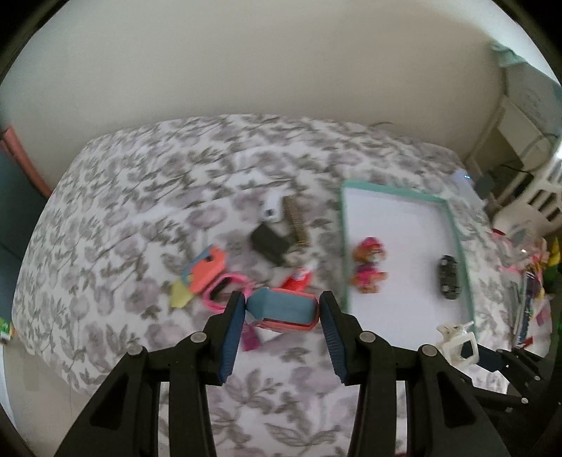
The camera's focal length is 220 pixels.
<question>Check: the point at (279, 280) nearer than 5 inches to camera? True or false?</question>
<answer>false</answer>
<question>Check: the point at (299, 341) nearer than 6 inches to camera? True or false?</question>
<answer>false</answer>
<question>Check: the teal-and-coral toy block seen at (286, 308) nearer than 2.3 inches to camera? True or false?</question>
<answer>false</answer>
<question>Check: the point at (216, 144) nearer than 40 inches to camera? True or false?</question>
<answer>true</answer>
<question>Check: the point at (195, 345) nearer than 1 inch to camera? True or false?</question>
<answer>false</answer>
